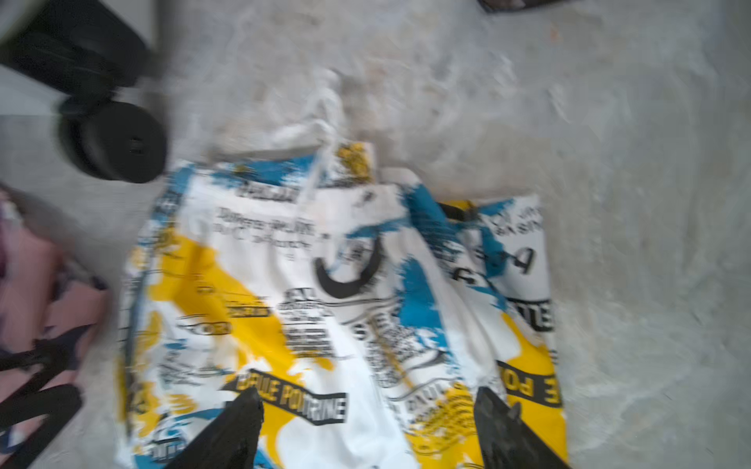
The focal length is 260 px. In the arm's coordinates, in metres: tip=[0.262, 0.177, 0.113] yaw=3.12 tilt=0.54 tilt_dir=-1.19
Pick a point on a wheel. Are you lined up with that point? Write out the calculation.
Wheel: pixel (123, 140)
Going straight down, the gripper lands at: (386, 338)
Gap right in the image ≈ -0.202 m
Gap up in the image ≈ 0.136 m
Image right, in the arm's axes = (cos(yaw), sin(yaw)) = (cos(3.12), sin(3.12)) = (-1.000, 0.022)
Image up, in the arm's axes = (-sin(yaw), cos(yaw)) = (-0.022, -1.000)
Move = gap right × image right + gap up × image up = -0.202 × (-1.000, 0.022) + 0.136 × (-0.022, -1.000) = (0.199, -0.140) m
Goal = tip + move = (0.262, 0.177) + (0.199, -0.140) = (0.461, 0.037) m
Distance to move = √(0.199² + (-0.140)²) = 0.243 m
Lined up (within 0.02 m)? 0.243 ≥ 0.02, so no
